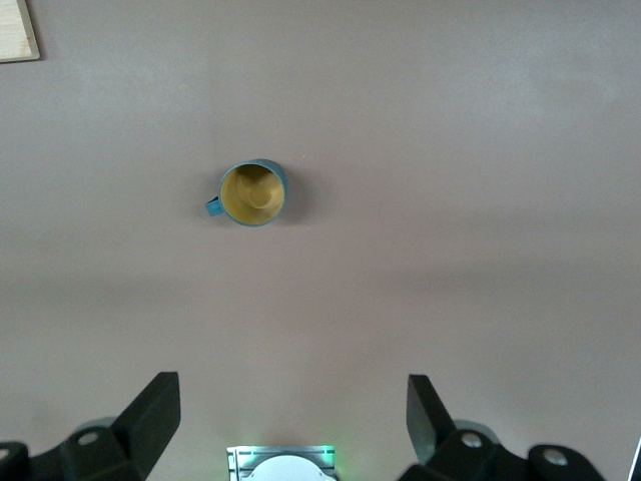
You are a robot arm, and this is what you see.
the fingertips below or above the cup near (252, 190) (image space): below
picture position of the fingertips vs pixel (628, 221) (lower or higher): lower
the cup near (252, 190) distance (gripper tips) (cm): 44.4
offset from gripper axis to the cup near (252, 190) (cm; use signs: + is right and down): (-8.9, -8.7)
